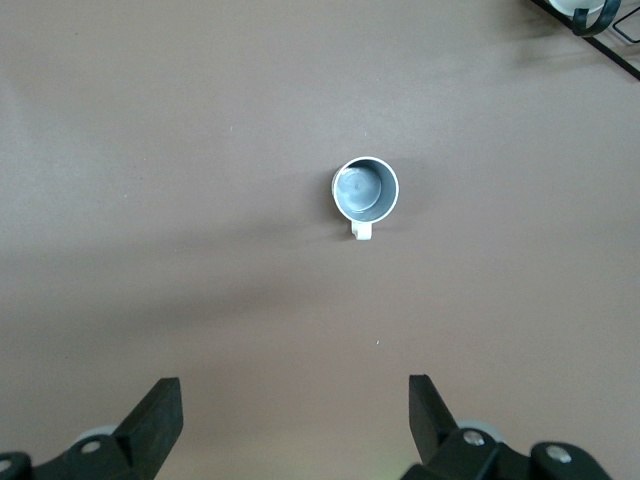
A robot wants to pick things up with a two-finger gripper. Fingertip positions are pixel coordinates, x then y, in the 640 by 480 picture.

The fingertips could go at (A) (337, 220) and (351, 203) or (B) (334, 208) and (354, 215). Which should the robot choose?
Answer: A

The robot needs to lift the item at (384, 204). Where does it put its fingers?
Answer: [[366, 201], [390, 220]]

